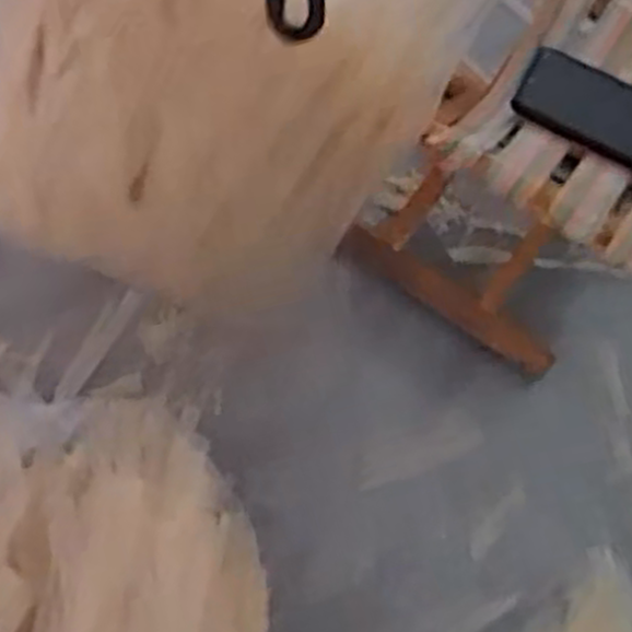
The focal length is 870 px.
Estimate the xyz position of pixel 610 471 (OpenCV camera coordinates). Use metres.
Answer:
(0.270, 0.143, 0.841)

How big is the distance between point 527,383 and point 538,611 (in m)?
0.21

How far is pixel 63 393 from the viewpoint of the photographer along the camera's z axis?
2.632ft

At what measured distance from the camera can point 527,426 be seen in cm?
84.4

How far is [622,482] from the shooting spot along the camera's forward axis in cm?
83.7

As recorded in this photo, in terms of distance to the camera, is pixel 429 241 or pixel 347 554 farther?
pixel 429 241

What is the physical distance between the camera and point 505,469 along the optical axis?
2.699 feet

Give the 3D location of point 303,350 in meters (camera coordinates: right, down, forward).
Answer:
(-0.014, 0.034, 0.869)

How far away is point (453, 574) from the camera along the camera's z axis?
0.78m

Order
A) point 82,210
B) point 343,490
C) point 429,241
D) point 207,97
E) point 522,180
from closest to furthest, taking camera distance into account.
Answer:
point 207,97 → point 82,210 → point 522,180 → point 343,490 → point 429,241

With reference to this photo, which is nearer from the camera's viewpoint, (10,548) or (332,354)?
(10,548)

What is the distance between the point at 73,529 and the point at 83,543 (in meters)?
0.01

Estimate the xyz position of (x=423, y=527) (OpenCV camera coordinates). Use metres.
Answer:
(0.095, 0.189, 0.803)

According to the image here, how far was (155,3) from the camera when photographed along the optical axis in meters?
0.49

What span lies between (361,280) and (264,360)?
12.9 centimetres

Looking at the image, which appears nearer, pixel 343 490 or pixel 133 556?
pixel 133 556

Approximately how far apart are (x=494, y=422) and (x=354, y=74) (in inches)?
17.21

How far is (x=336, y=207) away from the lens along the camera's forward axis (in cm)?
63.2

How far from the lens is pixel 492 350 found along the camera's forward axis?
87.0 centimetres

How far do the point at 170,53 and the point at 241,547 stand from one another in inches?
15.49

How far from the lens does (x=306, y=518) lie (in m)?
0.81

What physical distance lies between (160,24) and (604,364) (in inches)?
23.10

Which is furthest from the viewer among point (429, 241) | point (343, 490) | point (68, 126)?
point (429, 241)
